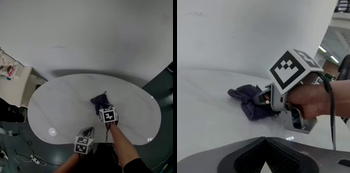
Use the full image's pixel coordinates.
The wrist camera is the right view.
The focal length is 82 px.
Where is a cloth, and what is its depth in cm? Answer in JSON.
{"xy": [249, 103], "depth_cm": 24.1}
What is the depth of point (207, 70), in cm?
37.3
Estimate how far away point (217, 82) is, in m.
0.311
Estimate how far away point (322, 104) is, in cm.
13.3
